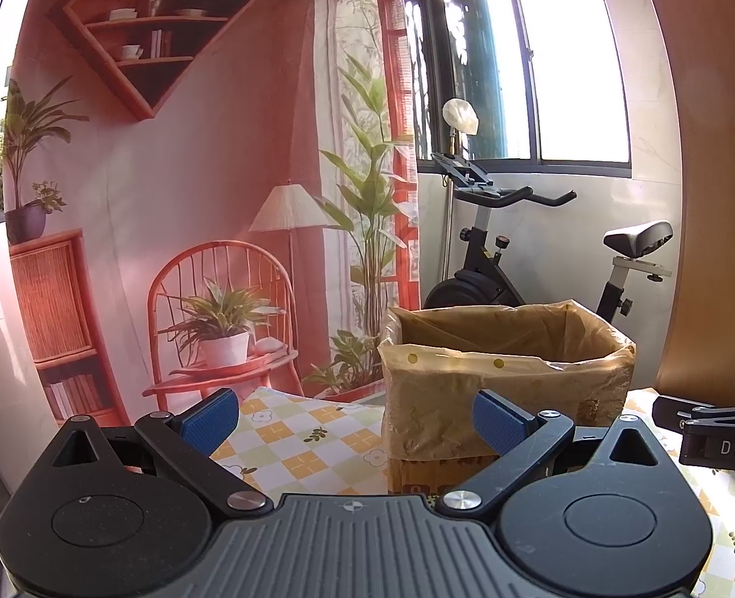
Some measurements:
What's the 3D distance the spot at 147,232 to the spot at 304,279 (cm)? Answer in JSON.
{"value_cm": 45.5}
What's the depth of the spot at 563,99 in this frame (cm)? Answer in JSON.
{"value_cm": 128.0}
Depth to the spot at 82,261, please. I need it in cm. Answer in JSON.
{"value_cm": 64.1}
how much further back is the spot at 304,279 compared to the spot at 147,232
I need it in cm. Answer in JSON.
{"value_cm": 29.1}
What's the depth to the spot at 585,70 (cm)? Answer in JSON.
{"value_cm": 112.8}
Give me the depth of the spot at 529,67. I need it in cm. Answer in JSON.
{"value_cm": 134.7}
